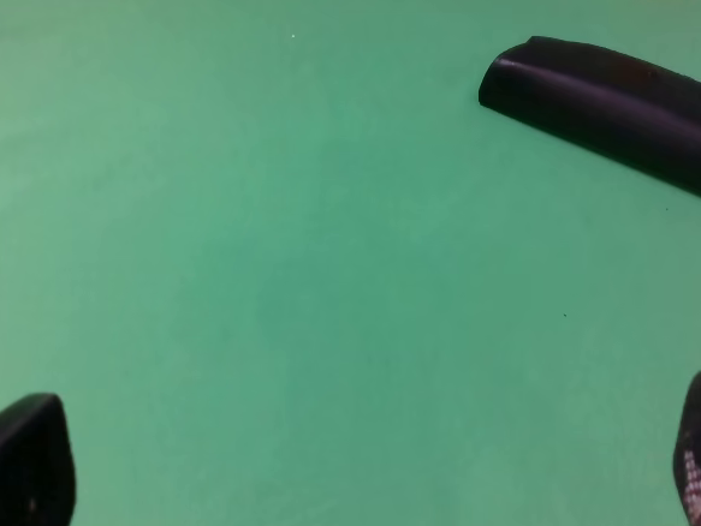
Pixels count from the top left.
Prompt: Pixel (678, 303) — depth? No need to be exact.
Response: About 0.40 meters from the camera.

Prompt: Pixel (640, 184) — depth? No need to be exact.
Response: About 0.44 meters from the camera.

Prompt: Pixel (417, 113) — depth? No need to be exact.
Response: About 0.47 meters from the camera.

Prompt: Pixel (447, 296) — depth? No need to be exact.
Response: About 0.40 meters from the camera.

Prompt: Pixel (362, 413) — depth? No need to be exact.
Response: About 0.36 meters from the camera.

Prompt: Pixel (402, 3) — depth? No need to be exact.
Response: About 0.52 meters from the camera.

